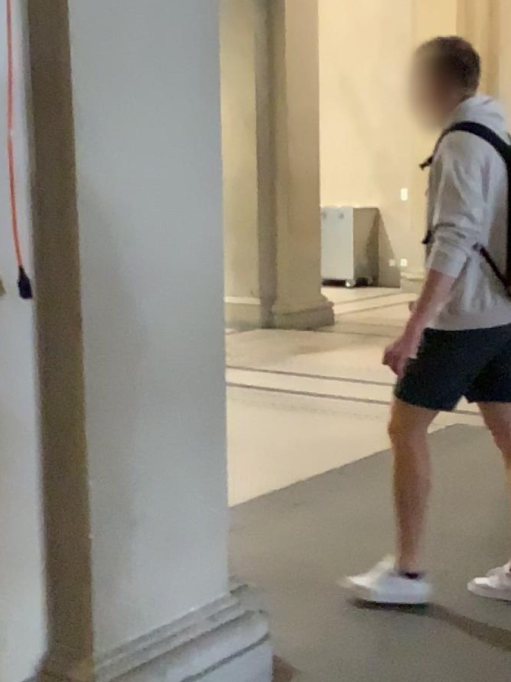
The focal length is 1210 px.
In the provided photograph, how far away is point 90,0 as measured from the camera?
2.90 m

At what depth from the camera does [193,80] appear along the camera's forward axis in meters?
3.22

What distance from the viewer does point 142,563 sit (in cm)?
323

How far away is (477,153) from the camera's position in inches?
151

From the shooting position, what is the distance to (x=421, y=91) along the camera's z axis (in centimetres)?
393

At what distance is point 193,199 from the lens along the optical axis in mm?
3257

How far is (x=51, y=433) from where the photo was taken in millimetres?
3022

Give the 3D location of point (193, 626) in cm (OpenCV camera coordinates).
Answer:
(-17, 80, 338)

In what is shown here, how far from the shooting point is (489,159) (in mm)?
3814

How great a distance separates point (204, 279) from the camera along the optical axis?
3317 millimetres

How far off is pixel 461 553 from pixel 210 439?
5.05 feet

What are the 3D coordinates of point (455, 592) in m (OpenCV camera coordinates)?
(0.70, 0.88, 4.18)

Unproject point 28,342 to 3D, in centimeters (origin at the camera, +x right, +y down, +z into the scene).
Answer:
(-55, 0, 298)

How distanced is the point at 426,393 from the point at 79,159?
4.98ft
